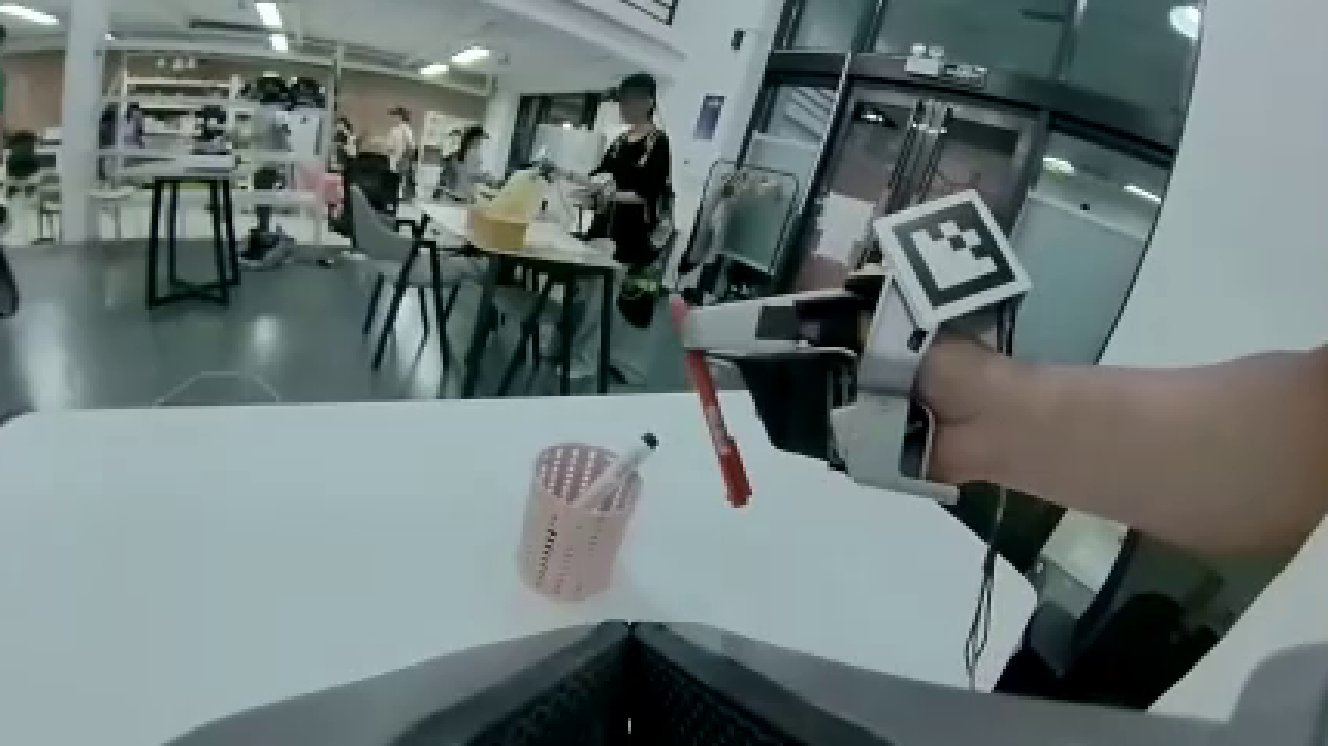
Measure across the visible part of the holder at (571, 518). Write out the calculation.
True size: about 12.9 cm
Edge pixels: (548, 596), (598, 446)
Size in the image = sqrt((598 - 548)^2 + (596 - 446)^2) = 158 px
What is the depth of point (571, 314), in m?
1.987
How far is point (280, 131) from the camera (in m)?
3.260
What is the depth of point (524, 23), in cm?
383.6
